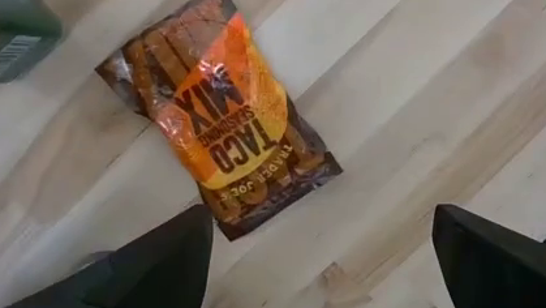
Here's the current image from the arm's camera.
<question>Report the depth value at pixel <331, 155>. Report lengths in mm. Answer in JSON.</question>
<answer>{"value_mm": 249}</answer>
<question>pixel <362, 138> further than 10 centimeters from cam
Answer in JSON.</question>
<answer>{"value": true}</answer>
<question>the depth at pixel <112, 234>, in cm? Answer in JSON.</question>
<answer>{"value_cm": 24.8}</answer>
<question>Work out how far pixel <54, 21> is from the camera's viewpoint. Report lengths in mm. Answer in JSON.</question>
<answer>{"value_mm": 207}</answer>
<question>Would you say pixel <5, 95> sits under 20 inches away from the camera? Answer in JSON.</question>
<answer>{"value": true}</answer>
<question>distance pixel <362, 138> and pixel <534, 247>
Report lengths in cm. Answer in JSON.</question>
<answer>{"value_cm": 17.6}</answer>
